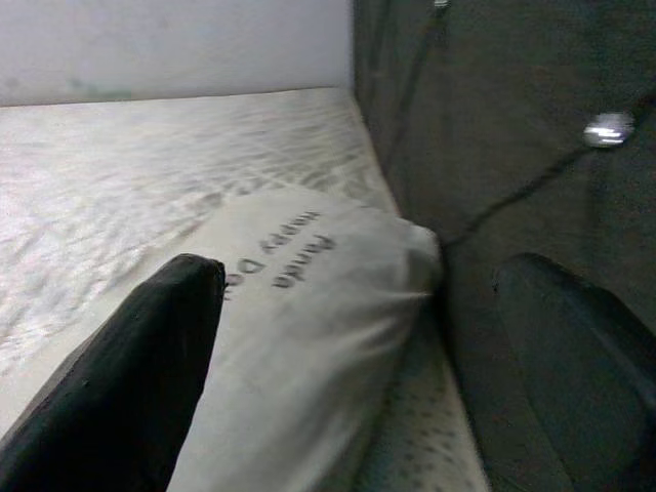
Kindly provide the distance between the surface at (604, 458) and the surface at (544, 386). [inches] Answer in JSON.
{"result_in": 0.7}

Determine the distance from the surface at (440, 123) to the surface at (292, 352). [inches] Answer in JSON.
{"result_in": 11.8}

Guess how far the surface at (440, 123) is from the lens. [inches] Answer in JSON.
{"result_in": 18.4}

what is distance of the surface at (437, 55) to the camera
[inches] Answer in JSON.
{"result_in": 18.1}

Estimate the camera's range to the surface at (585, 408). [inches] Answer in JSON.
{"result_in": 2.8}

